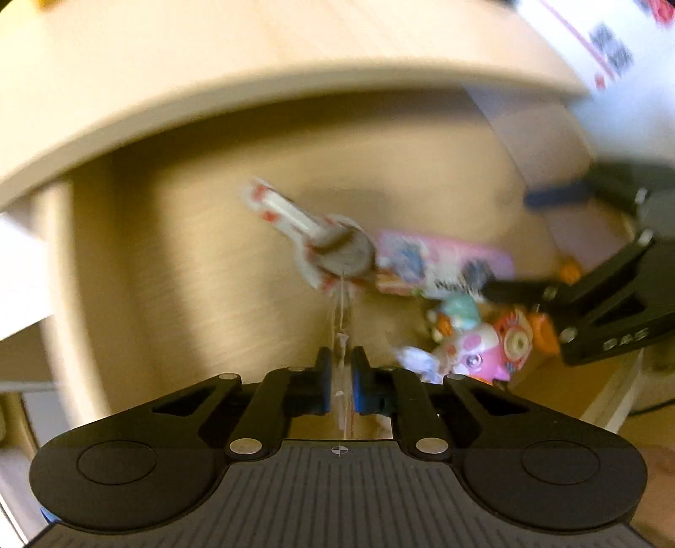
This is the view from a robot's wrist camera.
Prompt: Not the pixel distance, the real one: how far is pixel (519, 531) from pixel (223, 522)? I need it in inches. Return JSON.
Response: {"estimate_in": 2}

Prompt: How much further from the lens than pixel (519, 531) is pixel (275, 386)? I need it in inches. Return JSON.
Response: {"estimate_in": 2}

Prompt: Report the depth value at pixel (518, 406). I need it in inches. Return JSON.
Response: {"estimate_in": 3}

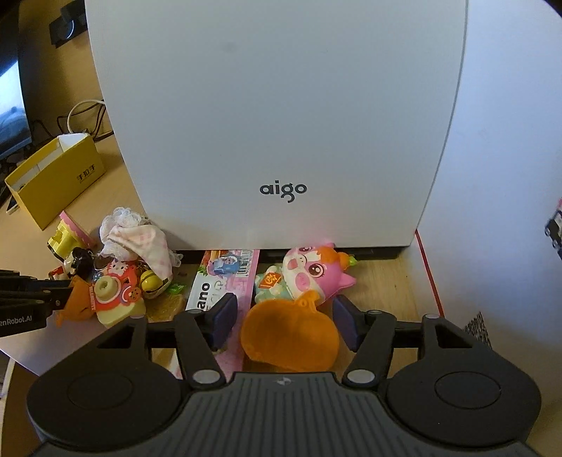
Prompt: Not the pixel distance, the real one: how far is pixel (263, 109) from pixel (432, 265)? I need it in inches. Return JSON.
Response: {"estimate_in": 5}

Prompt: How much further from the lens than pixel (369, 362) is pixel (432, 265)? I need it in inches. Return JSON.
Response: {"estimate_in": 3}

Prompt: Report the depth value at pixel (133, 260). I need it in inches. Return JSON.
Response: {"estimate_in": 6}

